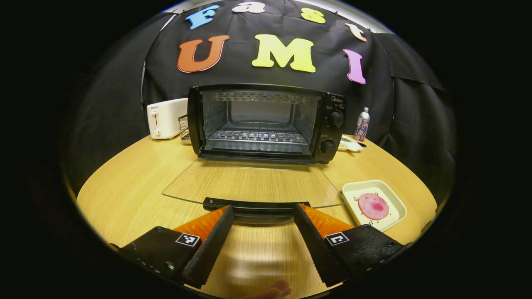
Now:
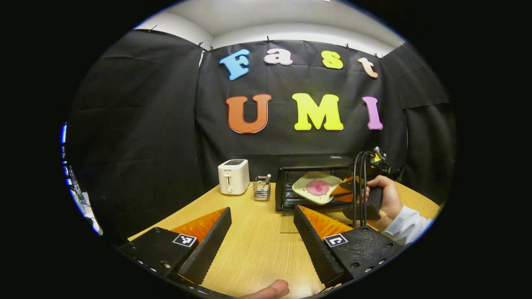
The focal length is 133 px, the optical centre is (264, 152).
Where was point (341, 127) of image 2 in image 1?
[312, 69]
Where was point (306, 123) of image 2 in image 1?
[268, 60]
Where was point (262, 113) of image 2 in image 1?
[215, 51]
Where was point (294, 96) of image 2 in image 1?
[257, 36]
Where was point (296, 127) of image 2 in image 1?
[254, 63]
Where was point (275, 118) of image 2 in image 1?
[229, 55]
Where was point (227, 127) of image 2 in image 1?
[175, 69]
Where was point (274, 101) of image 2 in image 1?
[232, 40]
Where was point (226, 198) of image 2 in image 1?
[156, 144]
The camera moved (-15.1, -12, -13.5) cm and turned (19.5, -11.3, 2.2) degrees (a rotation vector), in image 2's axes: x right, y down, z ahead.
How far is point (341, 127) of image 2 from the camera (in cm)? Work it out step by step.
Match in image 1: (312, 69)
Lens distortion: too large to triangulate
Depth by eye ≈ 77.5 cm
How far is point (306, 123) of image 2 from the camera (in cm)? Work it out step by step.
Match in image 1: (268, 60)
Lens distortion: too large to triangulate
Depth by eye ≈ 81.0 cm
